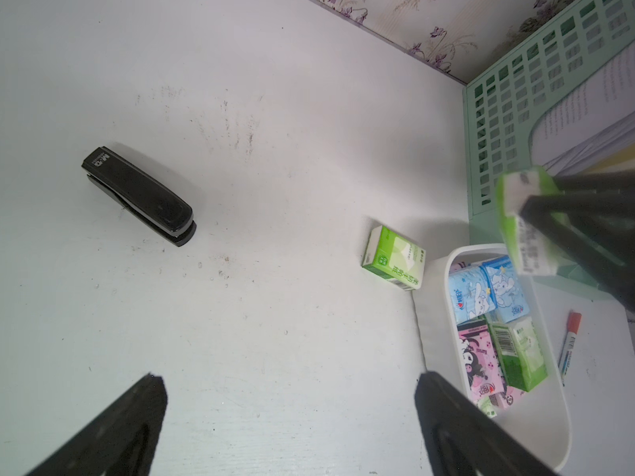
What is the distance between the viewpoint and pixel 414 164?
438 millimetres

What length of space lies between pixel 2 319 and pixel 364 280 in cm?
34.9

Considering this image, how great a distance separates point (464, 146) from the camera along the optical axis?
505mm

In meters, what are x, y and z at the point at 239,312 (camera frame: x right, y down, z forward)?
(-0.082, 0.072, 0.273)

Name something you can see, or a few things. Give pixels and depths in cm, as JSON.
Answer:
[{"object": "marker", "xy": [567, 344], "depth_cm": 49.7}, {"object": "lifted green pack", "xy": [530, 250], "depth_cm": 21.3}, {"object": "papers", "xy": [597, 106], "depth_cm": 34.4}, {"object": "storage box", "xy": [535, 437], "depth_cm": 37.6}, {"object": "file organizer", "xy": [502, 103], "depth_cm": 46.4}, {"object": "pink pack", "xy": [478, 361], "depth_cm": 32.1}]

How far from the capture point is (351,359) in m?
0.32

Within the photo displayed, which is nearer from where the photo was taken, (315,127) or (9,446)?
(9,446)

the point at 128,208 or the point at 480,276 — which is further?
the point at 480,276

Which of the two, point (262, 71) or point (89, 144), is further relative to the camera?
point (262, 71)

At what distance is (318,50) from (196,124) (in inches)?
8.85

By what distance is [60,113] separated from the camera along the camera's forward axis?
0.24 m

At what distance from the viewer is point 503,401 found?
0.37m

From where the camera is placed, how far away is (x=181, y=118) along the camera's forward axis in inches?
11.36

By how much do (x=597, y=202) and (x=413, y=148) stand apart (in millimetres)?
284

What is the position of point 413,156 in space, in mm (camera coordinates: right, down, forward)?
(150, -121, 440)

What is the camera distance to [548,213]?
20.0cm

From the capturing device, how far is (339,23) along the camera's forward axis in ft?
1.42

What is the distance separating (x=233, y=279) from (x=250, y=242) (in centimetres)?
4.3
